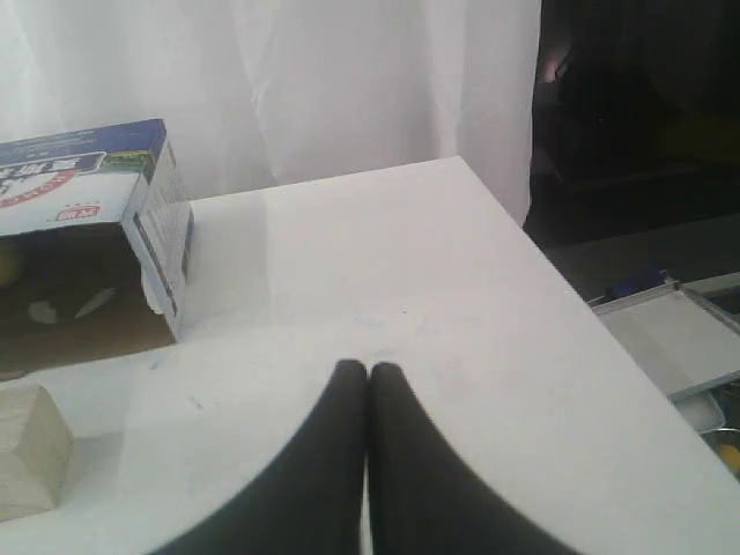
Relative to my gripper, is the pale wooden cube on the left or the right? left
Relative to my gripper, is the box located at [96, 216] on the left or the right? left
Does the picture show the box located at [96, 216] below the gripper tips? no
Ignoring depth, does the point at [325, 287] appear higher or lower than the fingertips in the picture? higher
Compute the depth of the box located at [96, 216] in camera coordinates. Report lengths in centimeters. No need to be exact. 45cm
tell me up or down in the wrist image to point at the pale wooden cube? down
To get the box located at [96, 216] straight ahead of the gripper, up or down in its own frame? down
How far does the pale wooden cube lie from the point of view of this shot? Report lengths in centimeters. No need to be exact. 38cm
